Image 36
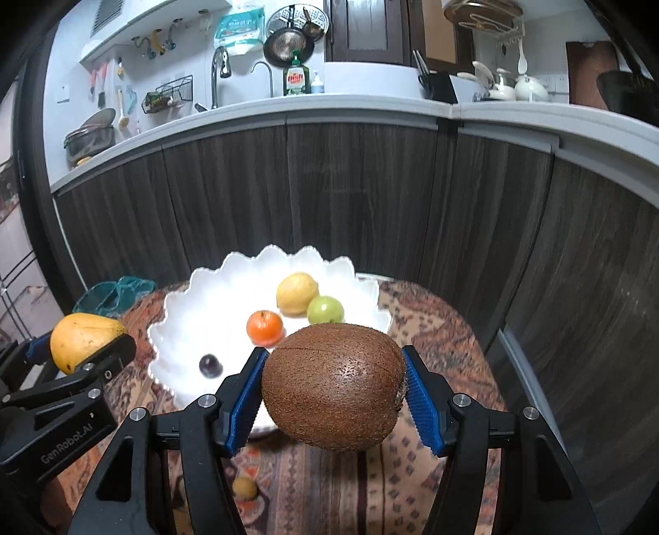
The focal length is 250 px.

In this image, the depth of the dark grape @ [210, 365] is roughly 25.6 cm.
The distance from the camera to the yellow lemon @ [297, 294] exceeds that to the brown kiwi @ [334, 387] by 24.7 cm.
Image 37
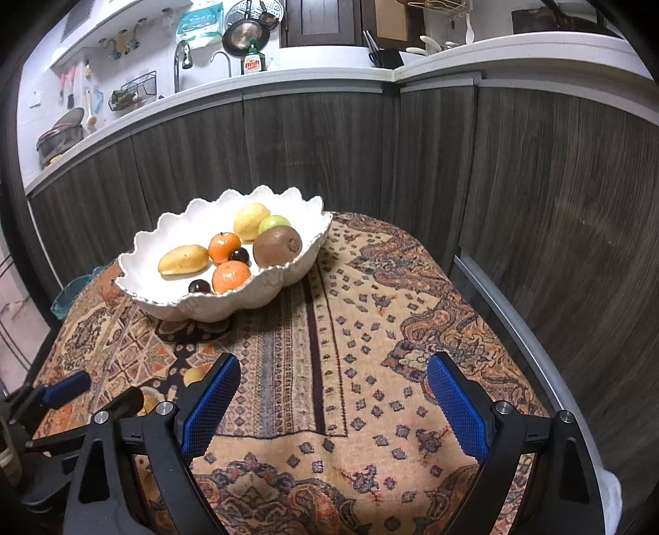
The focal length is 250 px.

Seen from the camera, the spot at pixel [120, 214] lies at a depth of 66.0 cm.
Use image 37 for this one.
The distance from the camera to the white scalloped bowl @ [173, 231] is 34.2 cm.
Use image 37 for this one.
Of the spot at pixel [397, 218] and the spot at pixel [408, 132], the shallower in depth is the spot at pixel [408, 132].
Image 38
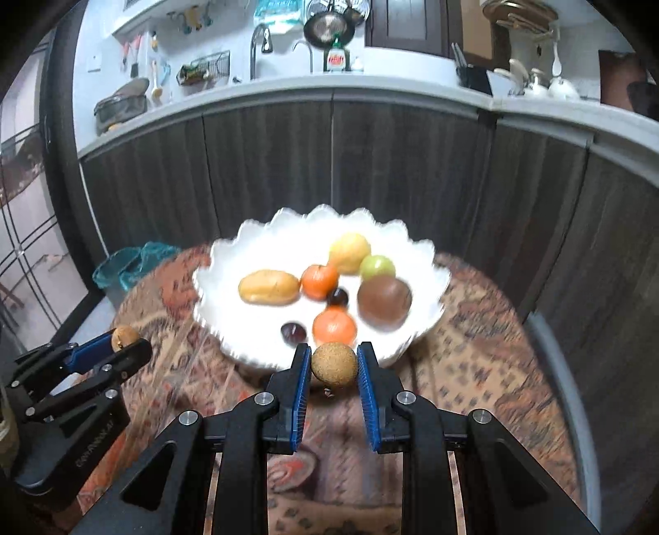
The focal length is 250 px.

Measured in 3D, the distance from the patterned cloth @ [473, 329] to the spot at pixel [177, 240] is 101.7 cm.
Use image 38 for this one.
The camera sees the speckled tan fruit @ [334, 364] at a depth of 11.1 cm.
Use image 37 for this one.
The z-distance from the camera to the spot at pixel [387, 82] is 54.9 cm.
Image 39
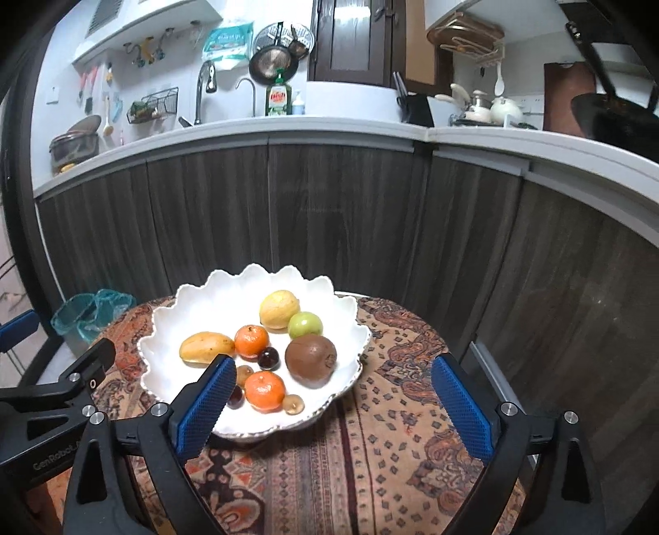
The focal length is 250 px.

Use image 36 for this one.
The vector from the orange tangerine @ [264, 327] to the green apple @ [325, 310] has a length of 7.6 cm.
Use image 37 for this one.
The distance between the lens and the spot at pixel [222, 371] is 9.2 cm.
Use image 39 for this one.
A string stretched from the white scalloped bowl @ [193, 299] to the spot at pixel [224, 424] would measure 19.7 cm.
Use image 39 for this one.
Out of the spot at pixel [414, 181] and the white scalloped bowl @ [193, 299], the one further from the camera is the spot at pixel [414, 181].
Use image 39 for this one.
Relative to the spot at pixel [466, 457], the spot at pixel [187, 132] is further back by 31.9 cm.
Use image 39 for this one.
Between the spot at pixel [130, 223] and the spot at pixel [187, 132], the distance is 38.1 cm.
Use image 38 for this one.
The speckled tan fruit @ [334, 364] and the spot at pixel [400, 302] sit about 15.6 cm from each other.
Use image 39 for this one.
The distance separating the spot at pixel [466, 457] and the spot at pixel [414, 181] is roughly 67.3 cm.
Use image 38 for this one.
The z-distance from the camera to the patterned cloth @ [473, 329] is 27.9 cm.
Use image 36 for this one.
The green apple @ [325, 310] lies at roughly 30.3 cm from the camera.
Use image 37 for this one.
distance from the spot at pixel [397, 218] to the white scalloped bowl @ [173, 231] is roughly 64.3 cm
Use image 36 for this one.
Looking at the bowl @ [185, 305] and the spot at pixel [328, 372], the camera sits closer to the spot at pixel [328, 372].
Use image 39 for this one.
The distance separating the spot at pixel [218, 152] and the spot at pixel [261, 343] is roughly 56.0 cm.
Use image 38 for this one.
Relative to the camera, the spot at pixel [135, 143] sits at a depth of 61.7 cm.
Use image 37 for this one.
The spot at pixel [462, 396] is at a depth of 7.5 cm.
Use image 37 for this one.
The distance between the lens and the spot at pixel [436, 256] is 53.8 cm.
